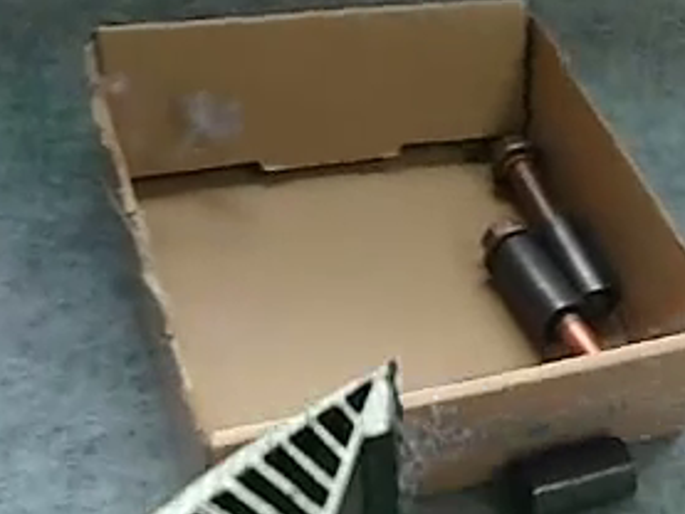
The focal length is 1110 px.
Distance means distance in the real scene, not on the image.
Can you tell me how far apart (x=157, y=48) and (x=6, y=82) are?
8.2 cm

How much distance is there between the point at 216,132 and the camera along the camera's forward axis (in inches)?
14.46

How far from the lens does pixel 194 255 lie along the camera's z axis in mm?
362

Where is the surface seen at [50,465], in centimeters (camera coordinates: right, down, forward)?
(-7.7, 5.6, 31.1)

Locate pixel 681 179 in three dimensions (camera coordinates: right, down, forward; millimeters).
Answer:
(130, -30, 417)

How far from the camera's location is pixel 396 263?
37.0 centimetres

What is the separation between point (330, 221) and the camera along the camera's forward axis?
37.9 cm

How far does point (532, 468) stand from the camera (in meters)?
0.307

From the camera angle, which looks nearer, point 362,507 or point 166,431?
point 362,507

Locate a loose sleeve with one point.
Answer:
[565, 480]

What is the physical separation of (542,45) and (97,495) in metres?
0.209

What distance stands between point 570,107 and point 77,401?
0.184 m

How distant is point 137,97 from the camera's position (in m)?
0.355

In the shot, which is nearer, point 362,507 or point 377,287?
point 362,507

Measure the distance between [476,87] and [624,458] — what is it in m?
0.147

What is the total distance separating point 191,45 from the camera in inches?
14.00

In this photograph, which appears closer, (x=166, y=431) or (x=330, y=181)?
(x=166, y=431)

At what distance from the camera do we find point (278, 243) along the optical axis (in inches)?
14.54
